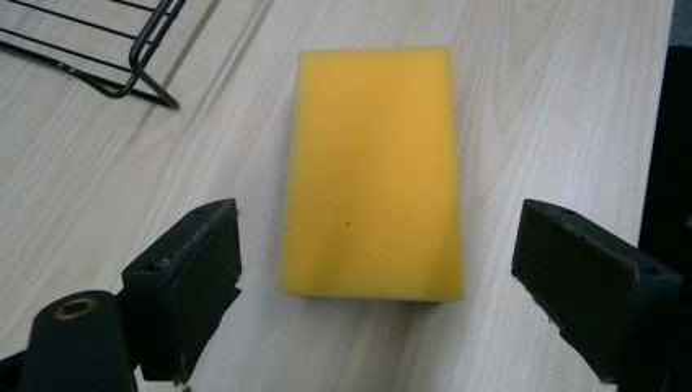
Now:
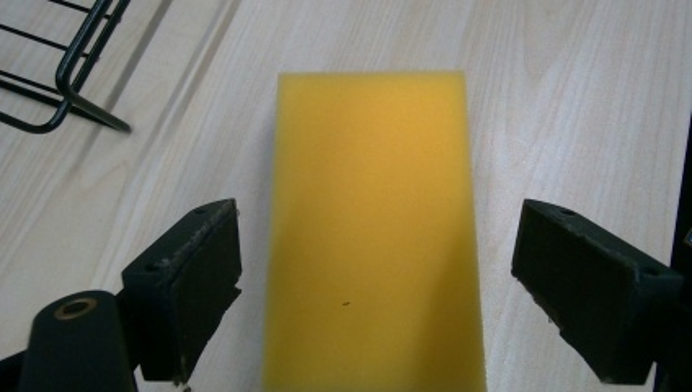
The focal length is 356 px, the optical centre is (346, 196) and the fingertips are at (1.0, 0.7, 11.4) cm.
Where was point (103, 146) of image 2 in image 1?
[156, 120]
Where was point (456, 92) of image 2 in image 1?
[443, 66]
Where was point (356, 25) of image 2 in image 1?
[365, 22]
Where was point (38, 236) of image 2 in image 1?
[101, 190]
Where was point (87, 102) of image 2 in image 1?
[149, 78]
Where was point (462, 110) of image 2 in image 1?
[449, 84]
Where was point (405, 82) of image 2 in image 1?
[400, 56]
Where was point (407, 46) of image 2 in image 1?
[408, 38]
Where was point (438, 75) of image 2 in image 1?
[427, 50]
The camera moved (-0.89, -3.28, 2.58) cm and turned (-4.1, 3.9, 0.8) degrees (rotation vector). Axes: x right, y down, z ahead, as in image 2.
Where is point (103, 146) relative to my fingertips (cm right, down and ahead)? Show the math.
In image 1: (156, 120)
Lens distortion: small
Corrected for the turn = (156, 120) rotated by (4.1, -3.9, -0.8) degrees = (118, 92)
Shift in y = 92 - 146 = -54 px
Pixels from centre = 92 - 196 = -104 px
Depth = (focal length × move down - pixels from centre × move ahead) / shift = (356 × (-3.28) - (-104) × 2.58) / (-54) = (-1167.68 - (-268.32)) / (-54) = -899.36 / (-54) = 16.7 cm
Right of the camera = (x - centre x) × depth / focal length = (103 - 346) × 16.7 / 356 = -11.4 cm
Down from the camera = (y - centre y) × depth / focal length = (146 - 196) × 16.7 / 356 = -2.3 cm
From the fingertips = (right, down, depth) - fingertips = (-11.4, -2.3, 16.7) - (1.0, 0.7, 11.4) = (-12.4, -3.0, 5.3) cm
If I closed now, would that point be between the fingertips? no
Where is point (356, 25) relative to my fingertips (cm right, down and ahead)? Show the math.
In image 1: (365, 22)
Lens distortion: small
Corrected for the turn = (365, 22) rotated by (4.1, -3.9, -0.8) degrees = (338, -11)
Shift in y = -11 - 25 = -36 px
Pixels from centre = -11 - 196 = -207 px
Depth = (focal length × move down - pixels from centre × move ahead) / shift = (356 × (-3.28) - (-207) × 2.58) / (-36) = (-1167.68 - (-534.06)) / (-36) = -633.62 / (-36) = 17.6 cm
Right of the camera = (x - centre x) × depth / focal length = (356 - 346) × 17.6 / 356 = 0.5 cm
Down from the camera = (y - centre y) × depth / focal length = (25 - 196) × 17.6 / 356 = -8.5 cm
From the fingertips = (right, down, depth) - fingertips = (0.5, -8.5, 17.6) - (1.0, 0.7, 11.4) = (-0.5, -9.2, 6.2) cm
If I closed now, would that point be between the fingertips? no
